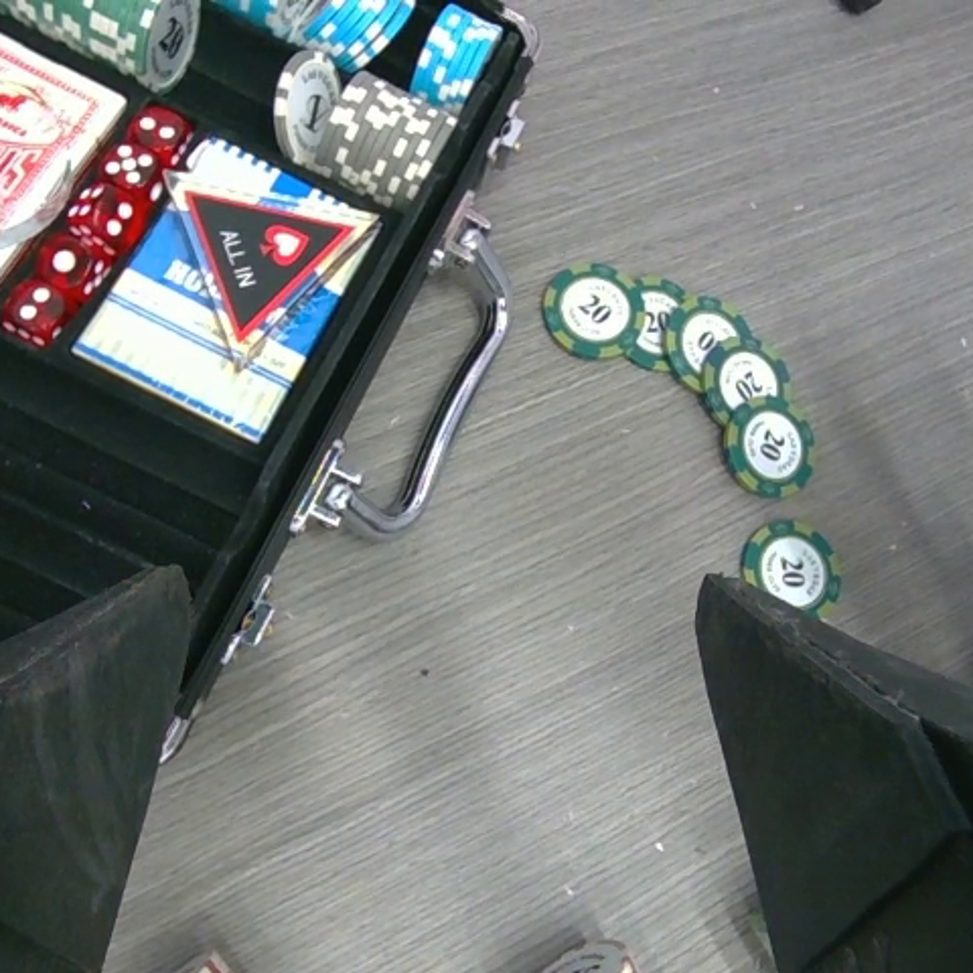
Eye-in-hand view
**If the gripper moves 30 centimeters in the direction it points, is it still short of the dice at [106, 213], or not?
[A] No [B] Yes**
[A] No

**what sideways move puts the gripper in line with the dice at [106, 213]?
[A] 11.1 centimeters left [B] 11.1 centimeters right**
[A] 11.1 centimeters left

